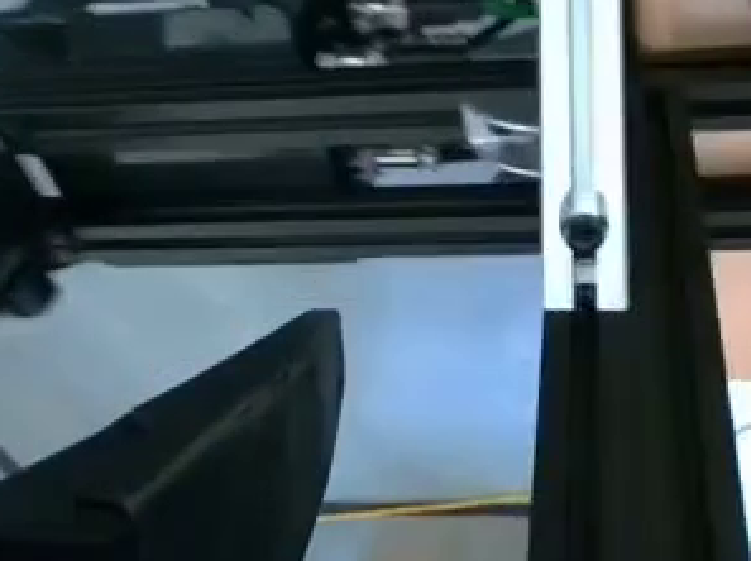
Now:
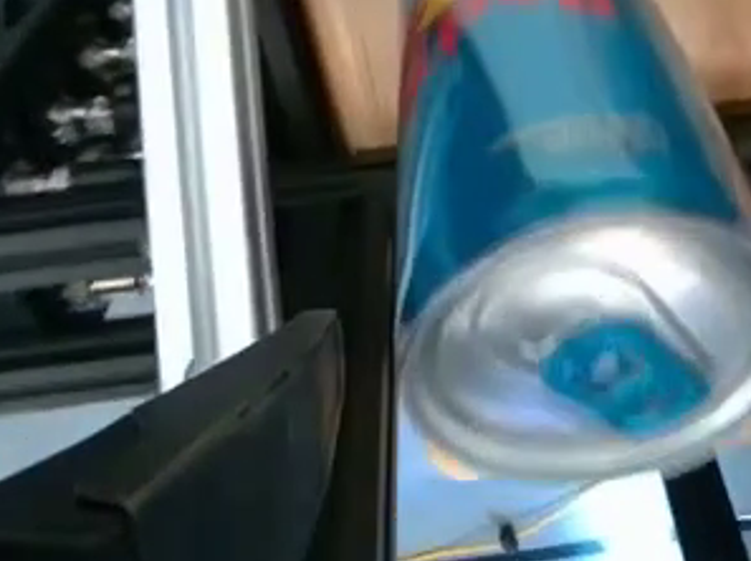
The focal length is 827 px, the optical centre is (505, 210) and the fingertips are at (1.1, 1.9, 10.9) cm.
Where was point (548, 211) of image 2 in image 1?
out of view
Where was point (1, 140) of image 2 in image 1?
[319, 23]
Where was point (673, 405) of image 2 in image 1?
out of view
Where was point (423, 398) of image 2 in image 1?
out of view
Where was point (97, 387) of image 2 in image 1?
[370, 244]
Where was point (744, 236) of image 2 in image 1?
out of view
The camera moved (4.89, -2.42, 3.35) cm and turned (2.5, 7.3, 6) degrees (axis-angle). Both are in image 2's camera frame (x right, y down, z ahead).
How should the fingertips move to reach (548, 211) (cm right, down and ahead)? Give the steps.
Same point in image 1: out of view, so can't triangulate
Depth by eye ≈ 10.3 cm
Right of the camera = (x − centre x) × depth / focal length = (548 − 505) × 10.3 / 827 = 0.5 cm
Down from the camera = (y − centre y) × depth / focal length = (211 − 210) × 10.3 / 827 = 0.0 cm
From the fingertips = (right, down, depth) − fingertips = (0.5, 0.0, 10.3) − (1.1, 1.9, 10.9) = (-0.6, -1.9, -0.6) cm
Between the fingers? no
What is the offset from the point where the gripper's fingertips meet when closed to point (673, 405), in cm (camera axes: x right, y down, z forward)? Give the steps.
Same point in image 1: out of view, so can't triangulate
Depth by eye ≈ 11.3 cm
Right of the camera = (x − centre x) × depth / focal length = (673 − 505) × 11.3 / 827 = 2.3 cm
Down from the camera = (y − centre y) × depth / focal length = (405 − 210) × 11.3 / 827 = 2.7 cm
From the fingertips = (right, down, depth) − fingertips = (2.3, 2.7, 11.3) − (1.1, 1.9, 10.9) = (1.2, 0.8, 0.4) cm
Between the fingers? yes
